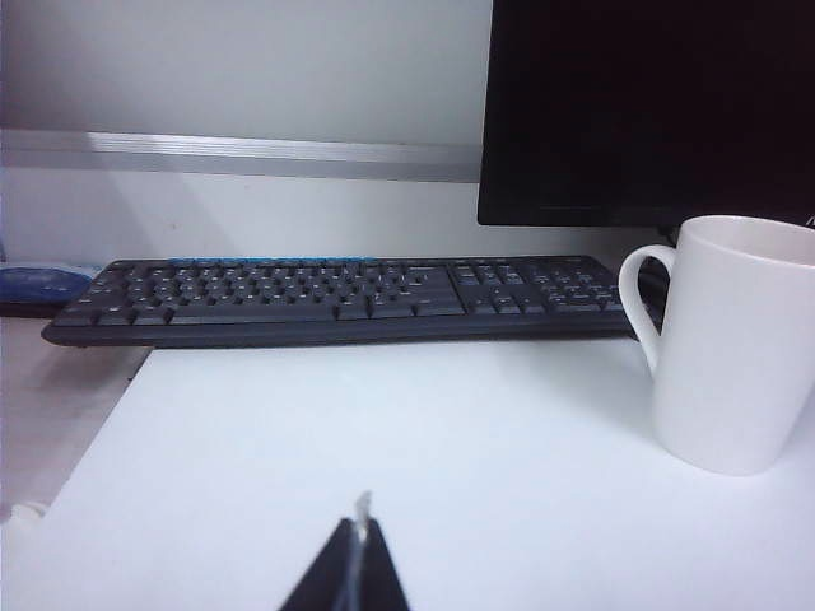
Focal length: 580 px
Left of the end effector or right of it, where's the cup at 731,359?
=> right
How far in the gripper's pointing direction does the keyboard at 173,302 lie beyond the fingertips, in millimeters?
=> 297 mm
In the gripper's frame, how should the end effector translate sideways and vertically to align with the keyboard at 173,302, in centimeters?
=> 16.8 cm to the left / 11.8 cm down
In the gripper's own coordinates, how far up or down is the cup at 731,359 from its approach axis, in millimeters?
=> 82 mm down
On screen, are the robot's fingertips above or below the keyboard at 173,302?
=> below
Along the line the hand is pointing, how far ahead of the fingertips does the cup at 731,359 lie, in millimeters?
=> 174 mm
